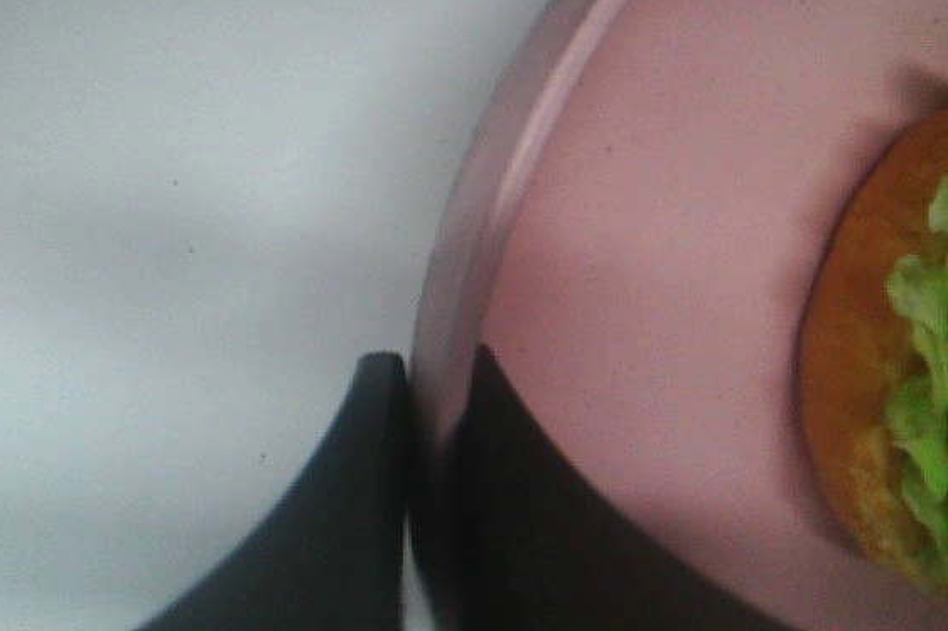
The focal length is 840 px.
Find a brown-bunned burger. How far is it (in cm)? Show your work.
Location: (874, 326)
Endpoints: (873, 167), (873, 559)
Apparent size = 559 - 167 = 392 px
Real size ~ 6.4 cm
Depth = focal length * real size / apparent size = 840 * 6.4 / 392 = 13.7 cm
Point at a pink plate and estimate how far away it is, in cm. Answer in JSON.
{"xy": [743, 61], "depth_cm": 13.0}
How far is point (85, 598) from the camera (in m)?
0.206
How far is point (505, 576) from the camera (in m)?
0.068
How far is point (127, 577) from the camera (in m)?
0.208
